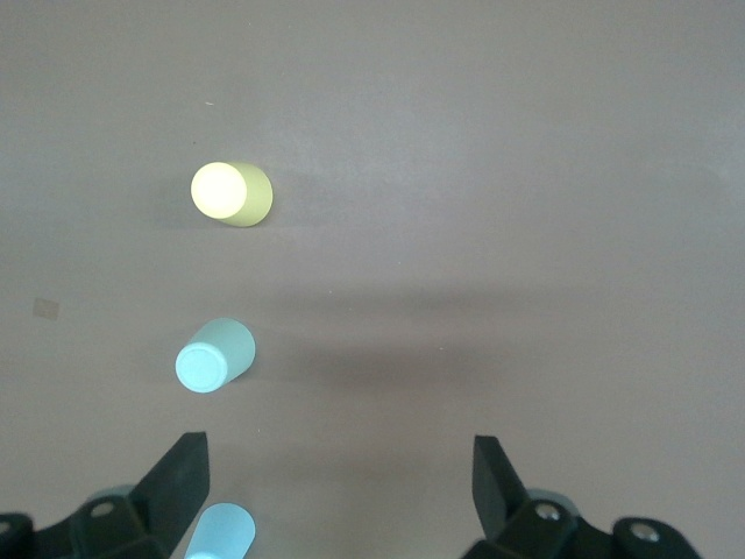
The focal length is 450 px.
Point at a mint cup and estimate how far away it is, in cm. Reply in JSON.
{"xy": [213, 355], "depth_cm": 47.7}
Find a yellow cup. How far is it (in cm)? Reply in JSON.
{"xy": [231, 193], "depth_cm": 45.5}
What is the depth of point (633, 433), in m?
0.58
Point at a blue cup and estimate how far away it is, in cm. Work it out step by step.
Pixel: (221, 535)
Endpoints: (194, 531), (255, 531)
Size in the image = 255 - 194 = 61 px
Physical size ≈ 7.7 cm
Distance from the camera = focal length * physical size / size in the image = 450 * 7.7 / 61 = 56.8 cm
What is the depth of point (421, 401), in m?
0.57
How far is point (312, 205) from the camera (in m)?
0.54
